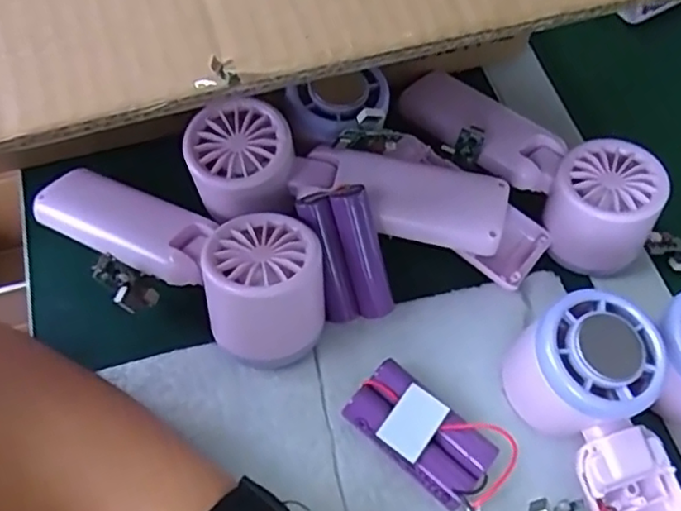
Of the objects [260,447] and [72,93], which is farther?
[260,447]

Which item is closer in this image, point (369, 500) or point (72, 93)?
point (72, 93)

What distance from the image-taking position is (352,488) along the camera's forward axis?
0.958ft

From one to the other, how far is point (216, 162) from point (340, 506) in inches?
6.86

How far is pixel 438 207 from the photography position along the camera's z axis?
0.33 m

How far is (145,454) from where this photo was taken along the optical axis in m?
0.25

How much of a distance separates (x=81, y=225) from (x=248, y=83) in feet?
0.55

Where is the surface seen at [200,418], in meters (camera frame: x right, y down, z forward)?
(-0.066, 0.077, 0.304)

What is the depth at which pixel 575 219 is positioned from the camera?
0.34 m

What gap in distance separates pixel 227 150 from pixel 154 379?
11.8 cm

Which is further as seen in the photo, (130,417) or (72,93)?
(130,417)

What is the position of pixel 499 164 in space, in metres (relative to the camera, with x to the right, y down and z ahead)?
(0.090, -0.052, 0.367)

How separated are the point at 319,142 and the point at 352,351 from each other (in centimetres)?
11.0

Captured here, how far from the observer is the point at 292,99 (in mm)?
350

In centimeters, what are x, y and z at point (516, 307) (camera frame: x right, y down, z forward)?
(9.3, 2.7, 34.4)

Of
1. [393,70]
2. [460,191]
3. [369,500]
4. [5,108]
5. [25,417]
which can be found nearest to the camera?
[5,108]

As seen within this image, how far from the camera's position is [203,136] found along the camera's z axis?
32.8 centimetres

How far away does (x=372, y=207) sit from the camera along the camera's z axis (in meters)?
0.33

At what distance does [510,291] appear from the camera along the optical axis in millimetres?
346

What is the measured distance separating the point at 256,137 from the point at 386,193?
0.236ft

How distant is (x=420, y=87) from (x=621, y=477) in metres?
0.25

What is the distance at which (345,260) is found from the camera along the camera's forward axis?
12.87 inches

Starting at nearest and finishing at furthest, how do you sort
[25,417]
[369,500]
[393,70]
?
[25,417]
[369,500]
[393,70]
